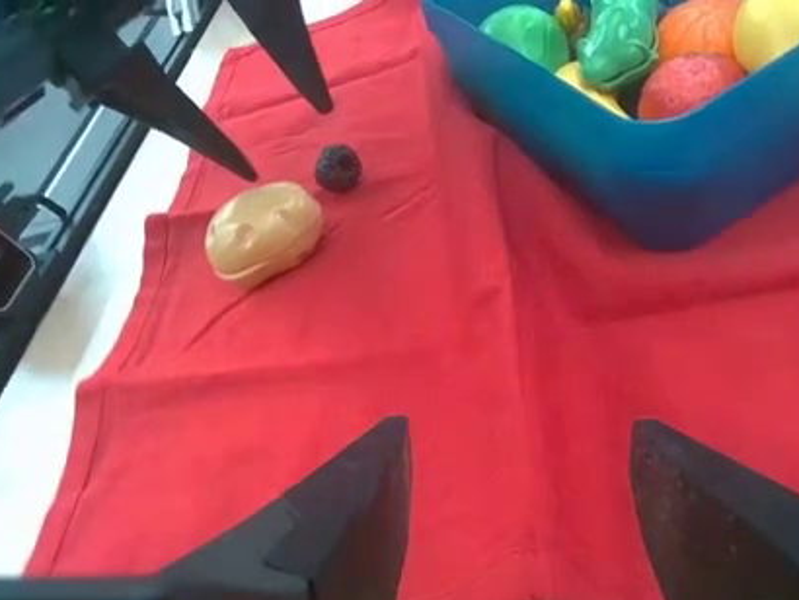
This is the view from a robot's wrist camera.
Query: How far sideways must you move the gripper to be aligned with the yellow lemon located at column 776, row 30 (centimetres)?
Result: Looks like 10.1 cm to the right.
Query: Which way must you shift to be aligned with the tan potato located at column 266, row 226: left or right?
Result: Confirmed: left.
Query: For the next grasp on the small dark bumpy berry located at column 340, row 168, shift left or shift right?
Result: Looks like left.
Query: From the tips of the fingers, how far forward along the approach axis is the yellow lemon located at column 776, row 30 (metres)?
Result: 0.157 m from the fingertips.
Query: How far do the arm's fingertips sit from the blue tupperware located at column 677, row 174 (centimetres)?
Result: That's about 13.9 cm.
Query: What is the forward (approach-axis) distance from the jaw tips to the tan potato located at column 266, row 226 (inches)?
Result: Estimated 7.6 in.
